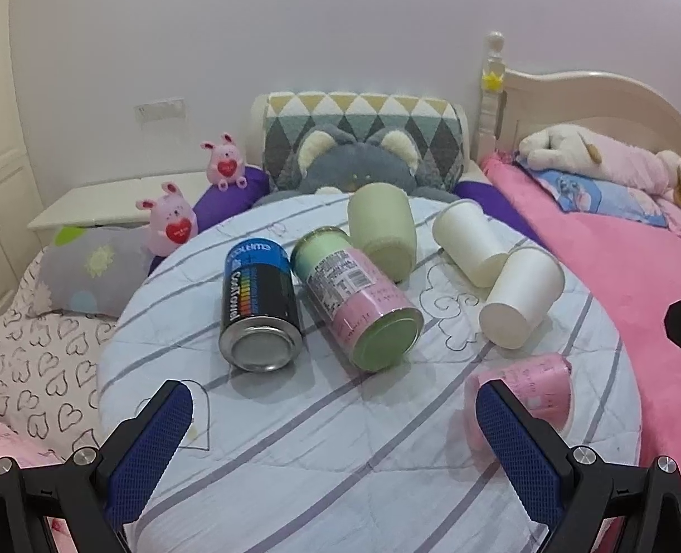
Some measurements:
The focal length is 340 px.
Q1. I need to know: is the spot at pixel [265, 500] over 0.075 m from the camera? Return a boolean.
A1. True

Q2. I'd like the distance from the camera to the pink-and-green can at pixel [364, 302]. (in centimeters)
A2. 25.2

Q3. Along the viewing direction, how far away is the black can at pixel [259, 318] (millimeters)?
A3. 240

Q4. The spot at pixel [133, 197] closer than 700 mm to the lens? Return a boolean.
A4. False

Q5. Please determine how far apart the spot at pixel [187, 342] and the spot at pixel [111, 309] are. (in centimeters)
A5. 81.1

